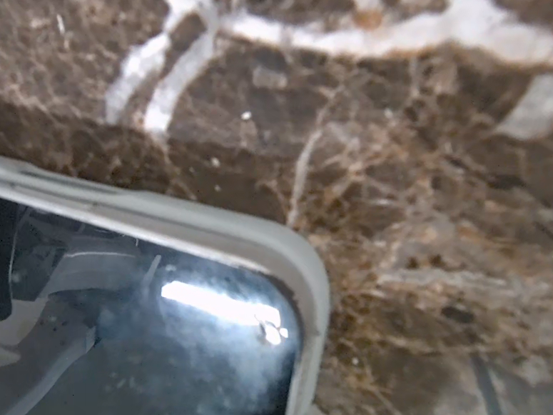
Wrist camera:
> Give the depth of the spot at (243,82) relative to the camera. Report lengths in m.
0.085 metres
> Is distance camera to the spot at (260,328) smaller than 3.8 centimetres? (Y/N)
N
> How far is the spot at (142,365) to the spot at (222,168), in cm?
4.0 centimetres
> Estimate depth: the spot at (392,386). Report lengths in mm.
94 millimetres
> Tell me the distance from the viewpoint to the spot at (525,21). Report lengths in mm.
73 millimetres
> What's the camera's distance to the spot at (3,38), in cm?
9.4 centimetres
